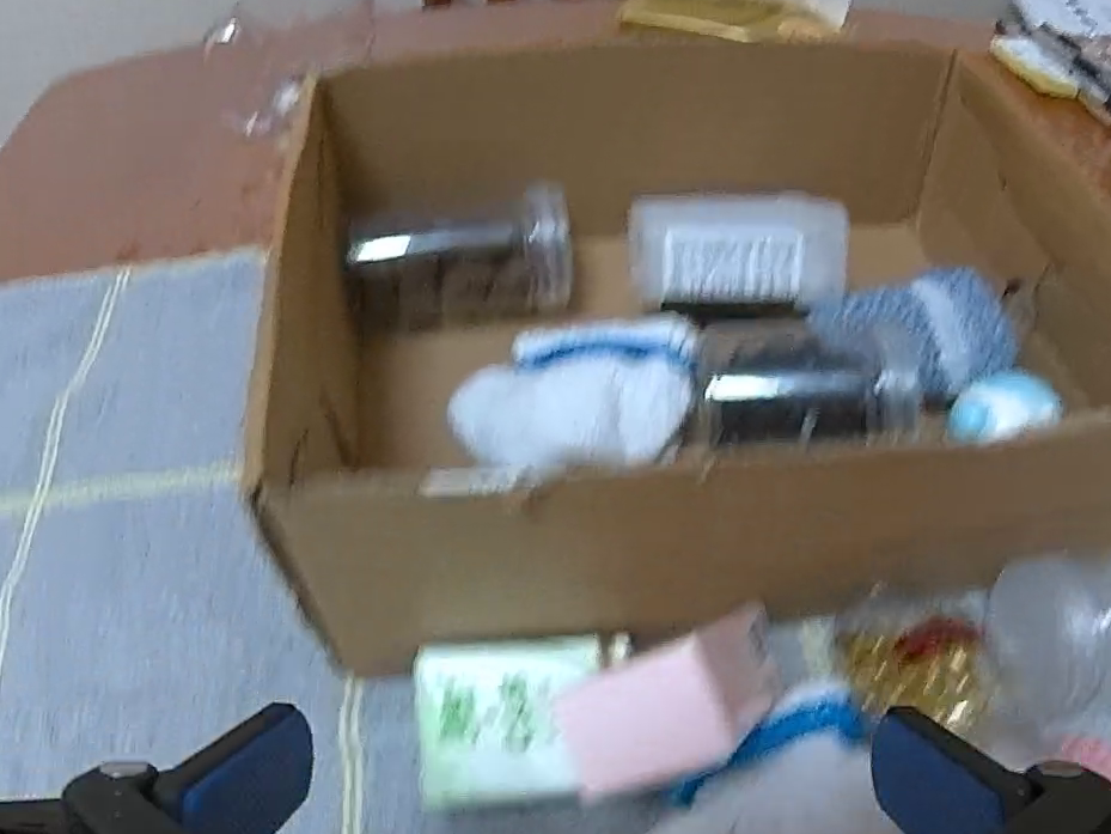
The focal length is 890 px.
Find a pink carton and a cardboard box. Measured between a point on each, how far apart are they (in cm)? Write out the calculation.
Pink carton: pixel (672, 712), depth ≈ 19.2 cm
Cardboard box: pixel (400, 549), depth ≈ 20.8 cm
Gap across the image ≈ 7.2 cm
Depth gap = 20.8 − 19.2 = 1.6 cm
Distance = √(gap across the image² + depth gap²) = √(7.2² + 1.6²) = 7.4 cm
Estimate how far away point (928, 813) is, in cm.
11.5
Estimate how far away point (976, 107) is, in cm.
33.5
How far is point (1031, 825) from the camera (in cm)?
8.1
